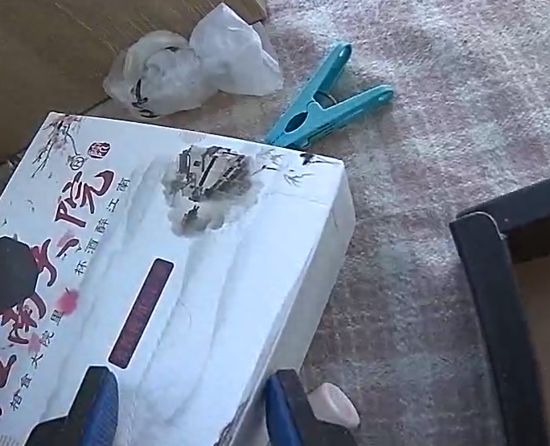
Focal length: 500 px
Given the teal clothespin near (322,107) and pixel (214,302), return the one farther from the camera. Use a full sentence.
Measured from the camera, the farther of the teal clothespin near (322,107) and pixel (214,302) is the teal clothespin near (322,107).
Check if pixel (84,441) is closer to camera than pixel (120,247). Write 1 for yes and 0 for no.
1
From the camera's viewpoint, is pixel (449,157) closer in than pixel (219,196)? Write 1 for yes and 0 for no.
0
Along the viewing direction, how far away is pixel (196,252)? Use a full sentence.
From where the picture was taken, pixel (196,252) is about 134 mm away.
Need depth of pixel (35,313) from the camera. Tell me briefly.
The z-distance from the camera to pixel (35,313) is 139 mm.
Next, the distance between pixel (196,252) and the teal clothespin near (322,107). Use a full sentence.
Between pixel (196,252) and the teal clothespin near (322,107), the distance is 93 mm.
